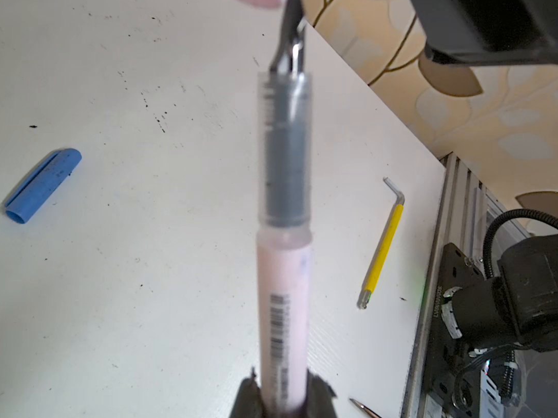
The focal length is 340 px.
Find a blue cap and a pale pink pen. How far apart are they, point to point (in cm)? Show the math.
Blue cap: at (43, 186), depth ≈ 22.2 cm
Pale pink pen: at (282, 301), depth ≈ 7.0 cm
Gap across the image ≈ 15.8 cm
Depth gap = 22.2 - 7.0 = 15.2 cm
Distance = √(gap across the image² + depth gap²) = √(15.8² + 15.2²) = 21.9 cm
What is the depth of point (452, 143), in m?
0.611
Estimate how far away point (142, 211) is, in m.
0.261
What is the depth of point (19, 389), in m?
0.183
